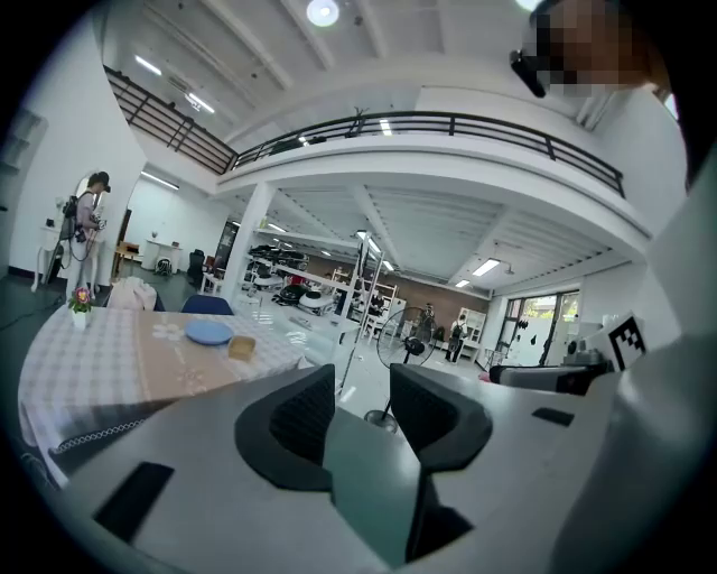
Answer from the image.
Based on this photo, what's the distance between pixel x=472, y=230 and pixel x=315, y=314 in metres?
Answer: ~2.72 m.
Are the camera and the container seen at x=241, y=345 less than 0.4 m apart? Reply YES or NO.
Answer: NO.
the depth at pixel x=258, y=239 in metres?
Answer: ~2.45 m.
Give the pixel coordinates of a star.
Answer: Not visible.
